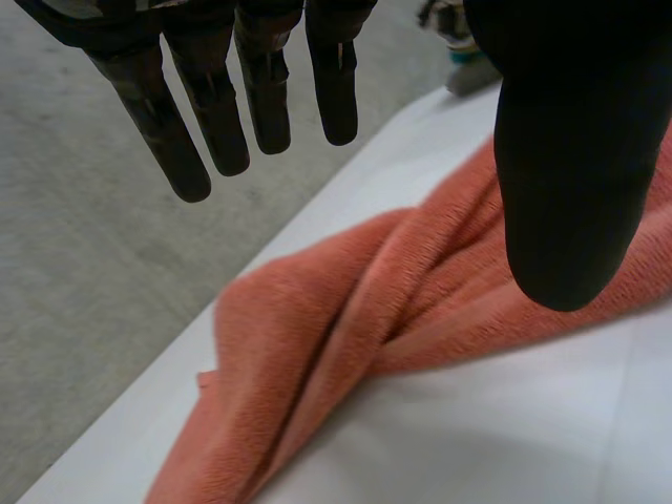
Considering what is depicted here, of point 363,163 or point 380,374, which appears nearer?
point 380,374

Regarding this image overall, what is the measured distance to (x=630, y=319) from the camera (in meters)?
0.17

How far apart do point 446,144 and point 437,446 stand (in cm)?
40.0

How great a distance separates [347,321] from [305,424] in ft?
0.19

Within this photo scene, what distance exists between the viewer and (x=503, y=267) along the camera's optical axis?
0.744 ft

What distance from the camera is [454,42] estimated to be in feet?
1.83

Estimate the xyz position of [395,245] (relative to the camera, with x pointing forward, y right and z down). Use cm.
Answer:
(24.5, 3.4, -0.6)

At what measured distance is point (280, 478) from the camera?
222mm

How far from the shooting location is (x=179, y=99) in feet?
2.03

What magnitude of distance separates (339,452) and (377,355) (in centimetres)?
5.5

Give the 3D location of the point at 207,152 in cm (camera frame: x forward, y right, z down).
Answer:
(63.5, -20.0, -15.9)

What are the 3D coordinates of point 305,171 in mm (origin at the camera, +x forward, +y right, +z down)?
(750, -58, -153)

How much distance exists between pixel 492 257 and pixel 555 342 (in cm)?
6.6

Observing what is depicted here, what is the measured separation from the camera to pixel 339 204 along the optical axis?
594mm

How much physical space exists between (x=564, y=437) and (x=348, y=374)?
0.11 meters

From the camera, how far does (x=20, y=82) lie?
1.642 ft

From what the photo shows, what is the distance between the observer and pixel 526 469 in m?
0.15

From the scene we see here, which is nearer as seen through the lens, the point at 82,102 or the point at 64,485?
the point at 64,485

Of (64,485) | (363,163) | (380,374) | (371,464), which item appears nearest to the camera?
(371,464)

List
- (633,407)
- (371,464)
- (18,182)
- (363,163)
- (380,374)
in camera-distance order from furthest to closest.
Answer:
(363,163), (18,182), (380,374), (371,464), (633,407)

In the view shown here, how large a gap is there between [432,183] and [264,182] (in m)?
0.35

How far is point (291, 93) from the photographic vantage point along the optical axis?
2.461 feet

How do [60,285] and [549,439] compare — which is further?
[60,285]
